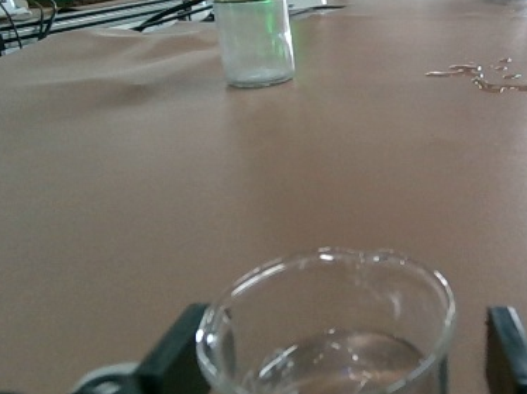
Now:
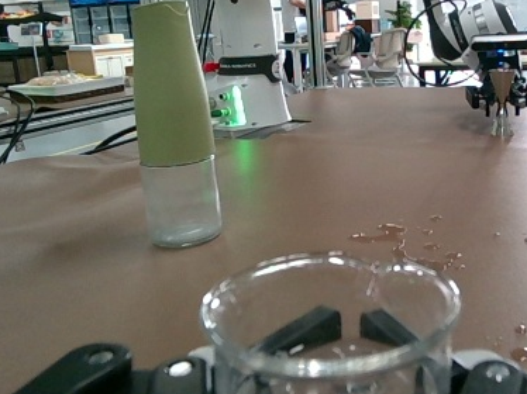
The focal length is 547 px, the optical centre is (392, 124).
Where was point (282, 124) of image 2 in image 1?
[317, 8]
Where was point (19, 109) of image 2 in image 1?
[41, 9]
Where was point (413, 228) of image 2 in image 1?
[486, 67]
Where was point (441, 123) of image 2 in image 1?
[479, 2]
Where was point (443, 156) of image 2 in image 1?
[491, 24]
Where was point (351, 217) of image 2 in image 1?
[419, 62]
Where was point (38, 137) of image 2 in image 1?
[62, 38]
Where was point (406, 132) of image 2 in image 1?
[445, 11]
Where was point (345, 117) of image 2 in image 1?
[378, 4]
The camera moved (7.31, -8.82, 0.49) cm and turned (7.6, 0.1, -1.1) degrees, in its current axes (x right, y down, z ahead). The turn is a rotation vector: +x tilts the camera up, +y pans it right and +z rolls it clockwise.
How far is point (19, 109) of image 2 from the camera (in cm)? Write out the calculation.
Match in image 1: (41, 9)
Lens distortion: too large to triangulate
Depth: about 152.7 cm
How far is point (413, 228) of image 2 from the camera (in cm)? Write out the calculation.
Match in image 1: (486, 67)
Lens distortion: small
With the camera's turn undone = (486, 67) rotated by (-7.6, -0.1, 1.1) degrees = (485, 142)
Parallax in y = 142 - 228 = -86 px
Pixels from centre = 142 - 124 = 18 px
Depth = (focal length * move down - pixels from centre * move ahead) / parallax = (547 * (-8.82) - 18 * 0.49) / (-86) = (-4824.54 - 8.82) / (-86) = -4833.36 / (-86) = 56.2 cm
